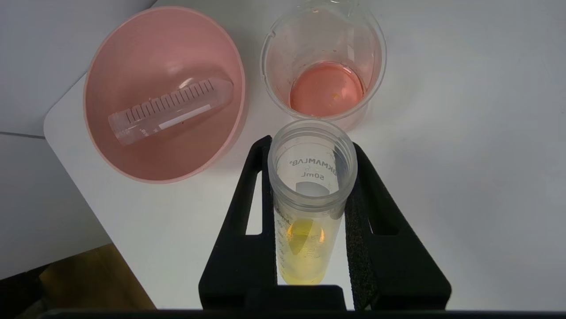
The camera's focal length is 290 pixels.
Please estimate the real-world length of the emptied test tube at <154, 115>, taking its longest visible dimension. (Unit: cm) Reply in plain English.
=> At its longest, the emptied test tube at <154, 115> measures roughly 11.5 centimeters.
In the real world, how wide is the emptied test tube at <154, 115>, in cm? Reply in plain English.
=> The estimated width of the emptied test tube at <154, 115> is 2.7 centimeters.
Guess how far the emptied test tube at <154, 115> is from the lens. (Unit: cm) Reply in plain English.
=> In this image, the depth of the emptied test tube at <154, 115> is roughly 25.7 centimeters.
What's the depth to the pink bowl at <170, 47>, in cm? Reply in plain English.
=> The estimated depth of the pink bowl at <170, 47> from the camera is 27.8 centimeters.
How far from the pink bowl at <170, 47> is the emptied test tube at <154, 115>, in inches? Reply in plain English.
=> The pink bowl at <170, 47> lies at a distance from the emptied test tube at <154, 115> of about 2.9 inches.
